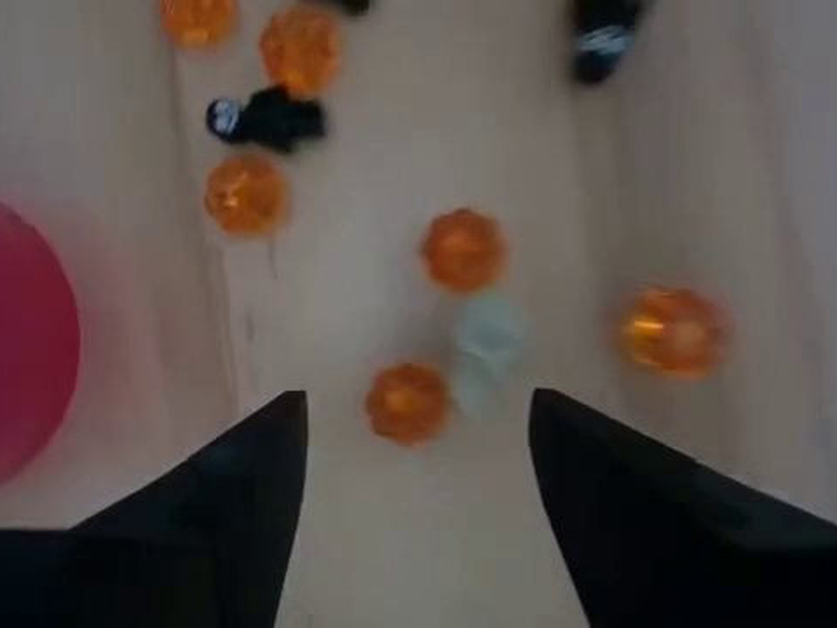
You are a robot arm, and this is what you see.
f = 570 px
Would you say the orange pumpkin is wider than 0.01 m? yep
